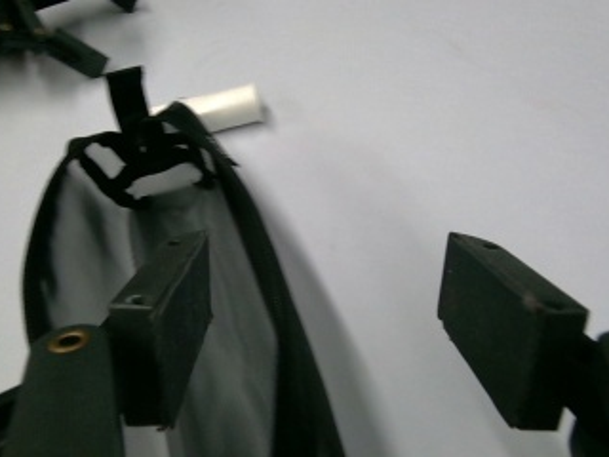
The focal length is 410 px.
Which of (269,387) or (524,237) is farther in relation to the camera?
(524,237)

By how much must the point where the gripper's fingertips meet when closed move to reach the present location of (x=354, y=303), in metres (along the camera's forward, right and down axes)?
(0.092, 0.021, 0.028)

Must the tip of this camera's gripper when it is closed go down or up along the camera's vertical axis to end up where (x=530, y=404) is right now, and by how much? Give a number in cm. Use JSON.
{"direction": "down", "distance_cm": 2.3}

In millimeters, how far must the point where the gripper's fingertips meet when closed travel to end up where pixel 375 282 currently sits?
104

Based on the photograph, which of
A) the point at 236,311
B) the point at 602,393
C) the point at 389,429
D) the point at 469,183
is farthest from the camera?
the point at 469,183

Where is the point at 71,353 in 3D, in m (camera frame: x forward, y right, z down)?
(0.063, -0.037, 0.020)

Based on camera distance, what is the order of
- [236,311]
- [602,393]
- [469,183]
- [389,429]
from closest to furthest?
[602,393], [389,429], [236,311], [469,183]

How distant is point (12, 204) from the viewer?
0.848ft

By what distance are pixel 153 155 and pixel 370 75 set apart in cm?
16.4

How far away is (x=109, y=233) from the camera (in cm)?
22.8

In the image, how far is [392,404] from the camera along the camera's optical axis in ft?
0.589

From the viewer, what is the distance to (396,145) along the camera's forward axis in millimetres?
257

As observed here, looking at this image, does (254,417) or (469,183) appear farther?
(469,183)

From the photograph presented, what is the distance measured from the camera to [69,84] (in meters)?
0.322

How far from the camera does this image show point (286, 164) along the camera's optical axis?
0.842ft

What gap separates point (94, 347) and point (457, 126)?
0.251 m

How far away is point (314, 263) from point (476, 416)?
0.325 feet

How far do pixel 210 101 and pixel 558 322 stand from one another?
239 mm

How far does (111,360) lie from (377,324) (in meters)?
0.153

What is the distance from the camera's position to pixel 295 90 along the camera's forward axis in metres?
0.293

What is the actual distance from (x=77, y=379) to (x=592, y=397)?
79 mm

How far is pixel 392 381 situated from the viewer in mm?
184

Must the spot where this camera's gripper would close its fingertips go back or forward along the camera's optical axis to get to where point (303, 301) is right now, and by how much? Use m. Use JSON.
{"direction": "forward", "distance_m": 0.095}

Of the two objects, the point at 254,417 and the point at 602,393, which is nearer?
the point at 602,393

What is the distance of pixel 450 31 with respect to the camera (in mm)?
315

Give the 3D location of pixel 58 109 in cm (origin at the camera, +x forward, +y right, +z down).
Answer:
(30.7, -19.0, -9.2)

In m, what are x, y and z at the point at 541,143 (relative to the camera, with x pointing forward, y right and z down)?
(0.250, 0.139, -0.050)
